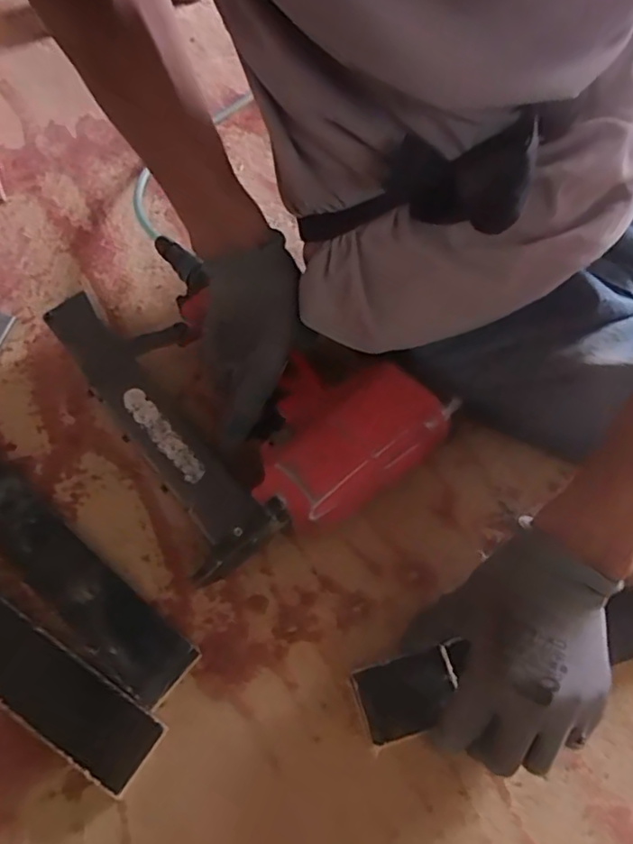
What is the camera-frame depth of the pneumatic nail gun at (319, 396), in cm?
49.1
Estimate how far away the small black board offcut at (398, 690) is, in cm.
38.9
